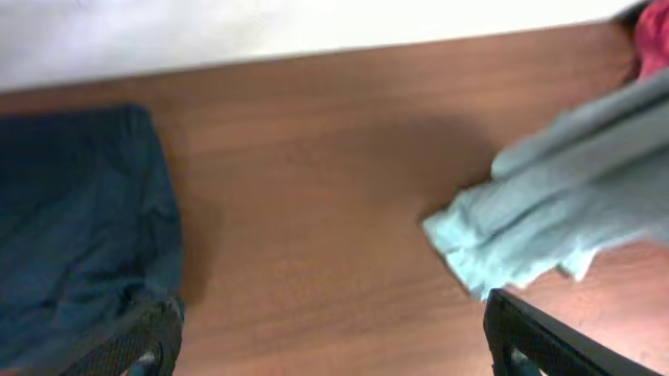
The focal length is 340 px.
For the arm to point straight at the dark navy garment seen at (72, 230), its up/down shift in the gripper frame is 132 mm down.
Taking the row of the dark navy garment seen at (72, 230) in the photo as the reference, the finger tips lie below it.
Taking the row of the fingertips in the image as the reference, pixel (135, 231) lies above it.
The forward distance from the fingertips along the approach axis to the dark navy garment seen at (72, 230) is 240 mm.
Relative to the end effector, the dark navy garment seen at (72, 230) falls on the left.
